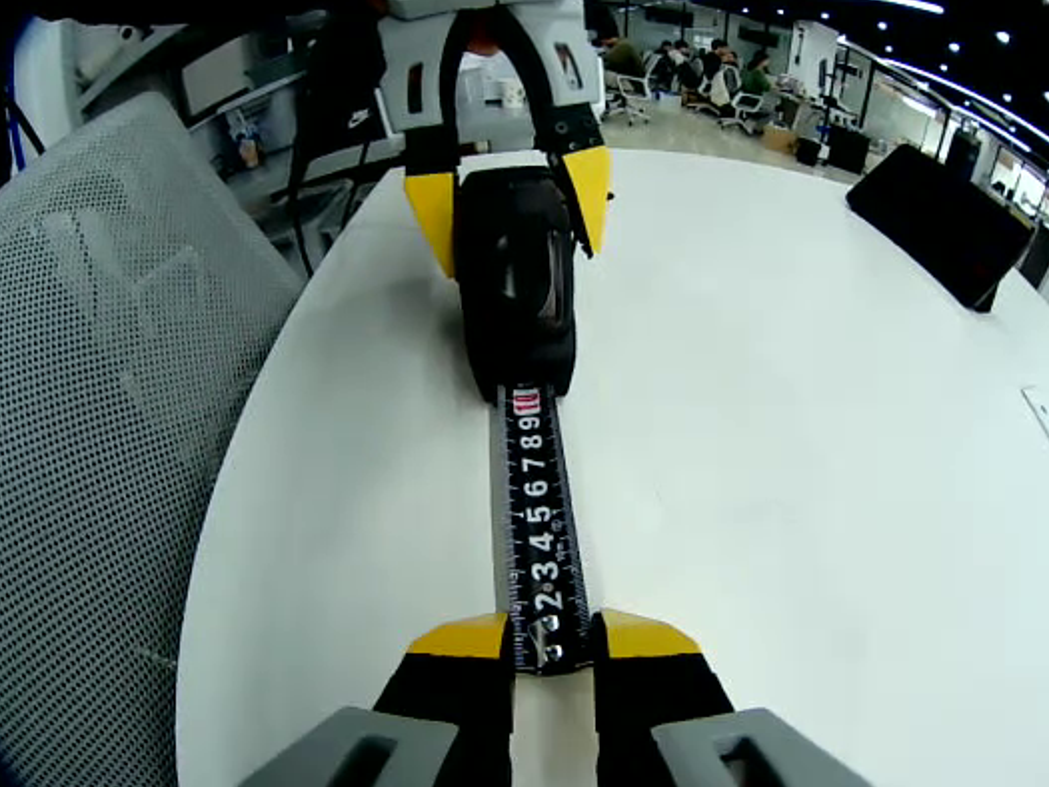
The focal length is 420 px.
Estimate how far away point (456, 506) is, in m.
0.15
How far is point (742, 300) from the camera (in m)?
0.23
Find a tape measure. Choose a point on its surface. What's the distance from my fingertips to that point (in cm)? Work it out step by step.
Where the fingertips would meet: pixel (553, 610), depth ≈ 12.5 cm
Tape measure: pixel (550, 616), depth ≈ 11.1 cm
Forward = object depth − fingertip depth = 11.1 − 12.5 = -1.4 cm
Right of the fingertips ≈ -0.1 cm
Down from the fingertips ≈ -0.5 cm
Straight-line distance = √(forward² + right² + down²) = √((-1.4)² + (-0.1)² + (-0.5)²) = 1.5 cm
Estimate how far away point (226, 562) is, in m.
0.13
